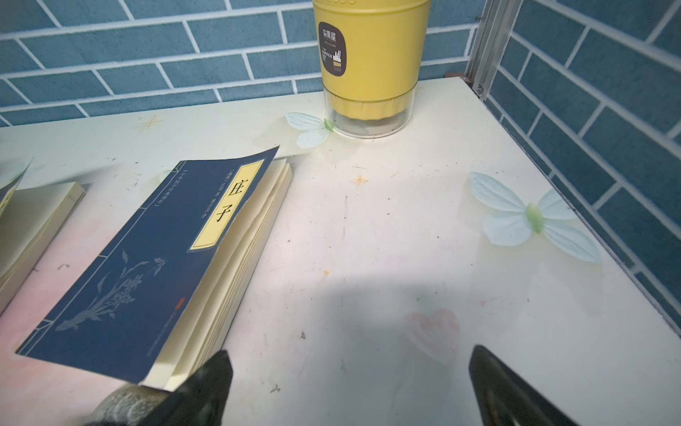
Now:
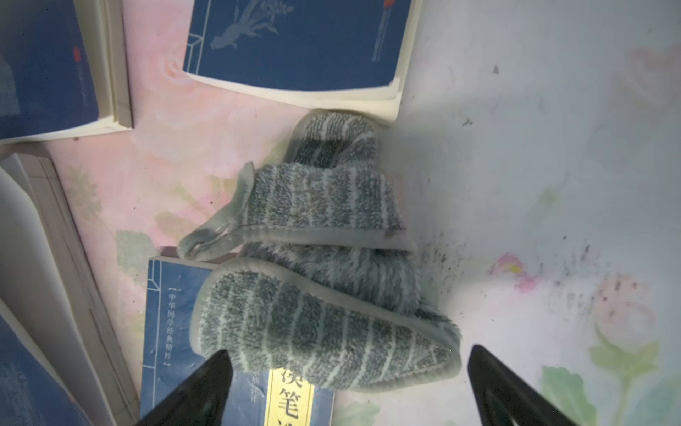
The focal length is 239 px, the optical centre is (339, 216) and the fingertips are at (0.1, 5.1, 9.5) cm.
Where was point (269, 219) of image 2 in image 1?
out of view
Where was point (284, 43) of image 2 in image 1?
[114, 327]
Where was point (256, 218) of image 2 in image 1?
out of view
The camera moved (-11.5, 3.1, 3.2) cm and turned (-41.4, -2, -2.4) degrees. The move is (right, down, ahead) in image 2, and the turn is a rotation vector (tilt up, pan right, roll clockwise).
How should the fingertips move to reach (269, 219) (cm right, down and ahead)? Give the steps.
In image 1: out of view, so can't triangulate
Estimated depth ≈ 11.2 cm
Right of the camera = (x - centre x) × depth / focal length = (269 - 339) × 11.2 / 239 = -3.3 cm
Down from the camera = (y - centre y) × depth / focal length = (219 - 216) × 11.2 / 239 = 0.1 cm
From the fingertips = (right, down, depth) - fingertips = (-3.3, 0.1, 11.2) - (0.1, 5.1, 9.5) = (-3.4, -5.0, 1.7) cm
Between the fingers? no
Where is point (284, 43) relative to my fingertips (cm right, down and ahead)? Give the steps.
In image 1: (114, 327)
Lens distortion: small
Corrected for the turn = (114, 327) rotated by (41.4, 2, 2.4) degrees = (137, 136)
Shift in x = 137 - 284 = -147 px
Pixels from centre = 137 - 339 = -202 px
Depth = (focal length × move right - pixels from centre × move ahead) / shift = (239 × (-11.5) - (-202) × 3.2) / (-147) = (-2748.5 - (-646.4)) / (-147) = -2102.1 / (-147) = 14.3 cm
Right of the camera ≈ -3.3 cm
Down from the camera ≈ -9.6 cm
From the fingertips = (right, down, depth) - fingertips = (-3.3, -9.6, 14.3) - (0.1, 5.1, 9.5) = (-3.4, -14.7, 4.8) cm
Between the fingers? no
